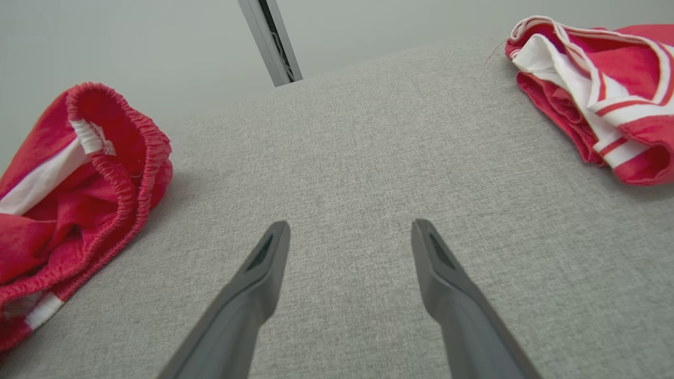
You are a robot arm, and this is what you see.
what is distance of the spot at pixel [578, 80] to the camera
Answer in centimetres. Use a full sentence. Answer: From the viewpoint of this photo, the spot at pixel [578, 80] is 16.8 centimetres away.
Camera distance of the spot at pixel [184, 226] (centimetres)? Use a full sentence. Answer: The spot at pixel [184, 226] appears at a camera distance of 20.7 centimetres.
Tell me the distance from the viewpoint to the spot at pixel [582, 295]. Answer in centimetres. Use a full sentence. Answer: The camera is separated from the spot at pixel [582, 295] by 11.5 centimetres.
